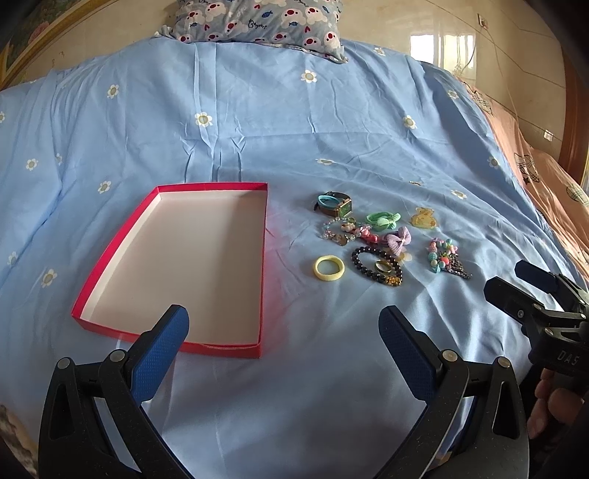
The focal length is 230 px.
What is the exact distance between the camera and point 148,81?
0.42 m

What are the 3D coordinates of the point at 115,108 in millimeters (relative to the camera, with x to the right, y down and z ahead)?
(-478, -380, 426)

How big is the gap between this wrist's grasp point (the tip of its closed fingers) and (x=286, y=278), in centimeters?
11.5

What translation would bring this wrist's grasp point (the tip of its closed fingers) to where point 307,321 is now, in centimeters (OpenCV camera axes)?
(2.2, 3.8, 7.2)

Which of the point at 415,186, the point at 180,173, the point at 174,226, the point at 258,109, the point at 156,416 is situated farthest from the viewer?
the point at 258,109

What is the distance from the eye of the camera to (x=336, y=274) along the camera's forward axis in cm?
23.8

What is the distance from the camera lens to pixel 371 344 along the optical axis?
0.17 metres

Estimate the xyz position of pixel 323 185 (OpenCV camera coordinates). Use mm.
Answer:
(72, -103, 401)

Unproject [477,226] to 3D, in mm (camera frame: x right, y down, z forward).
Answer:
(362, -30, 309)

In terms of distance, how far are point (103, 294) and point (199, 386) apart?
0.18m

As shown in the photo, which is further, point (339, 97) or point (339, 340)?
point (339, 97)

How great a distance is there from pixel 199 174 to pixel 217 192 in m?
0.15

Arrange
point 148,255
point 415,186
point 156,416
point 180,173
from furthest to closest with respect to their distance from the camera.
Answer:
point 180,173, point 415,186, point 148,255, point 156,416

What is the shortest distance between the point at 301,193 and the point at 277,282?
0.21 meters

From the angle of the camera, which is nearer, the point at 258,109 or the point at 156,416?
the point at 156,416

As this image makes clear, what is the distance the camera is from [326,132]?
54.5 cm

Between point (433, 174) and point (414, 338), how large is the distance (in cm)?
58.8

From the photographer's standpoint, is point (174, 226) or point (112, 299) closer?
point (112, 299)

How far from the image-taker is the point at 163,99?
44.6 centimetres

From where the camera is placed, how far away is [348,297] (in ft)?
0.71

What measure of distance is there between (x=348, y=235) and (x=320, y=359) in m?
0.18

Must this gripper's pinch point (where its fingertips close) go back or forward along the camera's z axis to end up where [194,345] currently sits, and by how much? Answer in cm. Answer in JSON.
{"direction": "forward", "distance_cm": 3.0}

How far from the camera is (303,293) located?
228 mm

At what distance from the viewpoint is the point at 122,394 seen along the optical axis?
0.04 metres

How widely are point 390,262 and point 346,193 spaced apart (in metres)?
0.17

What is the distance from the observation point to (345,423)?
0.12 metres

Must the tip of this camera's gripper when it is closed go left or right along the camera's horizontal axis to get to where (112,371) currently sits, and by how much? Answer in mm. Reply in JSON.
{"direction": "left", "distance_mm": 58}
